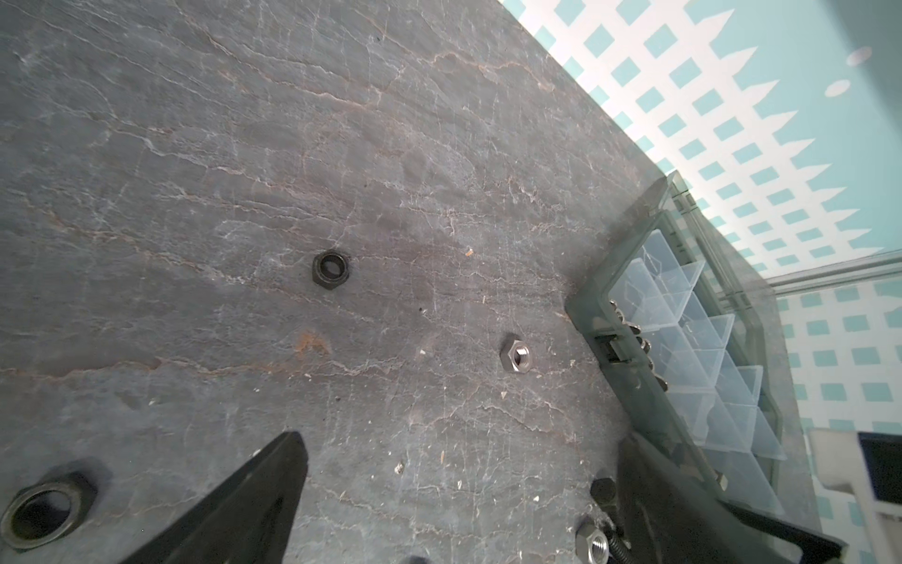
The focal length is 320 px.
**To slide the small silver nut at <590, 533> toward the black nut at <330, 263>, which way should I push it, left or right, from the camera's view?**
left

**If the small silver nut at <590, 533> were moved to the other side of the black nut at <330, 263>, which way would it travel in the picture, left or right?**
left

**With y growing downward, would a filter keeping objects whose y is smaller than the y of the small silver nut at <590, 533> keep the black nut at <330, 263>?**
yes

